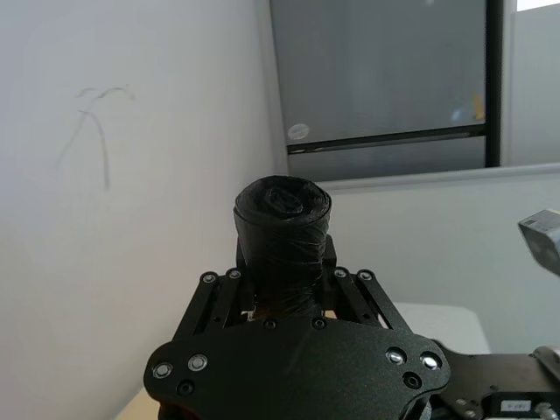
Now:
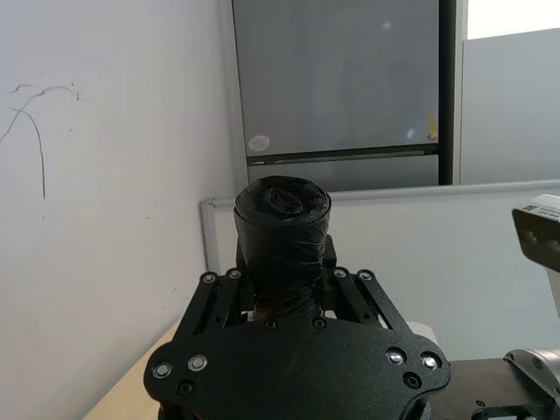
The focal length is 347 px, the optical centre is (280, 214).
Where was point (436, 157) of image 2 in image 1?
[482, 138]
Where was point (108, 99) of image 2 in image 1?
[157, 97]
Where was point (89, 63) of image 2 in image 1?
[141, 64]
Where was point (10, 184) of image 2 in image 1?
[80, 177]
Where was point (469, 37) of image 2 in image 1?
[519, 8]
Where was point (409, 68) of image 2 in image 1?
[453, 47]
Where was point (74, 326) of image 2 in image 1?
[136, 304]
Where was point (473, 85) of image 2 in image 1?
[524, 60]
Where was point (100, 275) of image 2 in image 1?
[156, 258]
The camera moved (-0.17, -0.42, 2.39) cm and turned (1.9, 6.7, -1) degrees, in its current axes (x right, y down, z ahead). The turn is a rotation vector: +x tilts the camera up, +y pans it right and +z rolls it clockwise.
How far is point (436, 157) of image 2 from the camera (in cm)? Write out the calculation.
Match in image 1: (482, 138)
Lens distortion: small
Without the rotation = (482, 138) rotated by (-1.9, -6.7, 1) degrees = (431, 157)
Shift in x = 431 − 436 = -5 px, too small to triangulate
Estimated depth ≈ 97.7 cm
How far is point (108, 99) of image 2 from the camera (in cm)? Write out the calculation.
Match in image 1: (157, 97)
Lens distortion: small
Without the rotation = (157, 97) rotated by (-1.9, -6.7, 1) degrees = (113, 102)
Shift in x = 113 − 108 = 5 px, too small to triangulate
Estimated depth ≈ 53.7 cm
